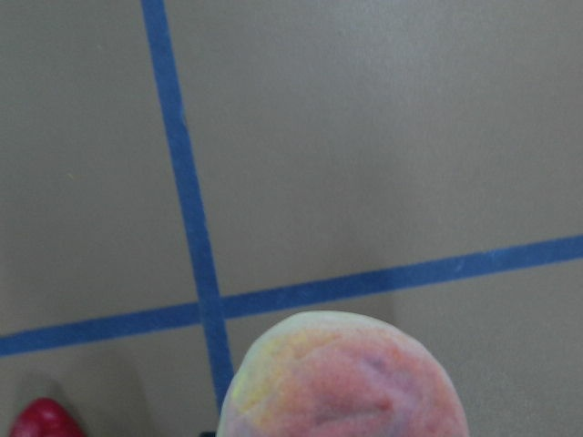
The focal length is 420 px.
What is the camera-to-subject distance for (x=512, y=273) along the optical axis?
18.7cm

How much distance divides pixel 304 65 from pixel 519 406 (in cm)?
18.1

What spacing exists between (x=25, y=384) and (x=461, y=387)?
0.200 metres

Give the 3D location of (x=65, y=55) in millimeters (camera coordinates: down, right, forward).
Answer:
(-75, -106, 195)

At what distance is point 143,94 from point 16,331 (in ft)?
0.411

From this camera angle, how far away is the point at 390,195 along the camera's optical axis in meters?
0.190

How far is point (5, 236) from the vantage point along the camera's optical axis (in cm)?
19.5

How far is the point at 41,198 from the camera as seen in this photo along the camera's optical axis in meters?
0.195

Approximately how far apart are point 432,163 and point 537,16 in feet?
0.268

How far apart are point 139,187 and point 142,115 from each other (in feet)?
0.109

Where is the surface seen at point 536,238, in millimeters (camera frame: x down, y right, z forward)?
(9, 109, 187)

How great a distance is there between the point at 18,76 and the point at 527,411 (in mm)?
279

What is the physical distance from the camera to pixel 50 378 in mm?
194

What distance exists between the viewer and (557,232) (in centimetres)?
18.7

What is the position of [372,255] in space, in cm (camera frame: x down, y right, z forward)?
(1.7, 3.6, 19.0)

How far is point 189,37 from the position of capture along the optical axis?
0.194 metres

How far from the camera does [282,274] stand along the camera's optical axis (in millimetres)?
191

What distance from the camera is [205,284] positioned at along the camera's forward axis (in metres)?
0.192
